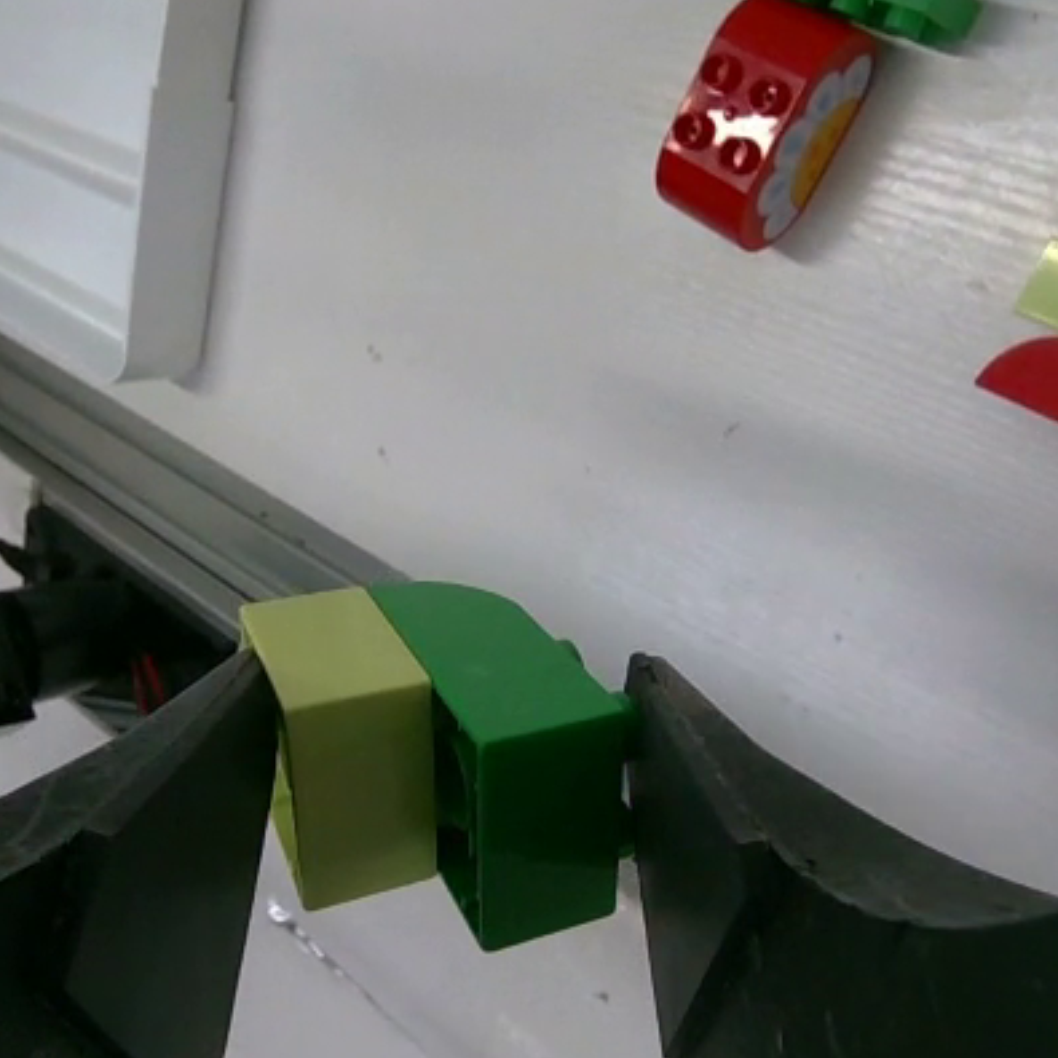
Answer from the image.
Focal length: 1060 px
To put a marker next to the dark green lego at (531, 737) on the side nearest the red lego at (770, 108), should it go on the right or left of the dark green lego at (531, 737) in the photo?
right
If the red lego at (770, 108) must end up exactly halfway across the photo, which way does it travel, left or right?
left
